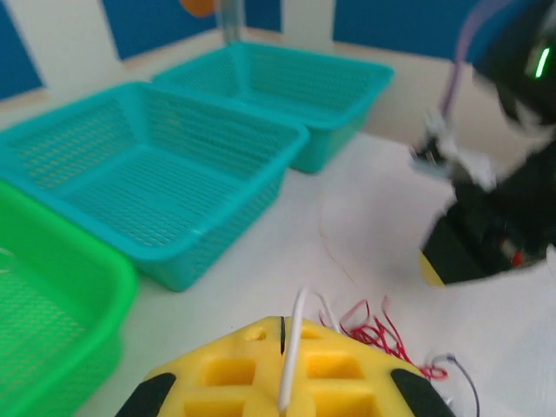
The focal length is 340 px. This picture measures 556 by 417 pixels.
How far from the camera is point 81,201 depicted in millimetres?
480

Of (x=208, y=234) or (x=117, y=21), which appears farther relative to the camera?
(x=117, y=21)

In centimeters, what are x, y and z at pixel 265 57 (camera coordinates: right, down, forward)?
(-2.7, -30.7, 69.6)

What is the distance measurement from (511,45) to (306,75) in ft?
1.67

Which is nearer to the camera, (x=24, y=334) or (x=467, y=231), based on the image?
(x=467, y=231)

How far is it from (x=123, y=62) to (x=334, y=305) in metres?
0.52

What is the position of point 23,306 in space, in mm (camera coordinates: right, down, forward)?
(-264, 101, 349)

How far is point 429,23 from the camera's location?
1.749ft

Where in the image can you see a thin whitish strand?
(295, 348)

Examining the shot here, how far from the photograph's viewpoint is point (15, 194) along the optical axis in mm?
341

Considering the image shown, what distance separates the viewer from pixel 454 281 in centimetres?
26.6

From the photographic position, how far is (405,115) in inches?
24.95

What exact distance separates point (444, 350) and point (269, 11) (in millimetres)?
663

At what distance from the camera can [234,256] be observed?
0.41 metres

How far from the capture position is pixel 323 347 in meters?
0.07

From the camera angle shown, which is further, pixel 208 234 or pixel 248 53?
pixel 248 53

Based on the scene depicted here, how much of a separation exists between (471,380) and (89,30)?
2.145 ft

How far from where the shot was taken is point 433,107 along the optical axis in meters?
0.60
